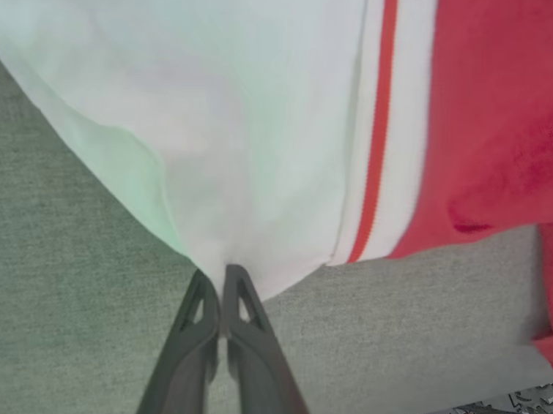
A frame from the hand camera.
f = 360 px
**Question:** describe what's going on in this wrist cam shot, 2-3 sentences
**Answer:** A dark two-fingered gripper is at the edge of a piece of fabric, possibly a garment. The fabric is white with a pale mint tint on one side and red on the other, with a white band and a thin red stripe between them. It lies on a plain grey-green surface.

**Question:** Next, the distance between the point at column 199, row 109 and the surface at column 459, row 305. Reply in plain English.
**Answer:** Best guess: 5.5 inches.

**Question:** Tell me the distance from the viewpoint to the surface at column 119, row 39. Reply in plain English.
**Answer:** About 3.4 inches from the camera.

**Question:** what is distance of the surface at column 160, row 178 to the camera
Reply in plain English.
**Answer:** It's 3.9 inches away.

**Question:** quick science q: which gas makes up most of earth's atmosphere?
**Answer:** Nitrogen

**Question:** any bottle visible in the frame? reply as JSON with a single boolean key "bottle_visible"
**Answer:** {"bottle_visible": false}

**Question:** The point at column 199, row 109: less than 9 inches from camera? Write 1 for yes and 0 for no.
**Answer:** 1

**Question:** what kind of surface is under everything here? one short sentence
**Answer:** It's a plain, matte grey-green surface.

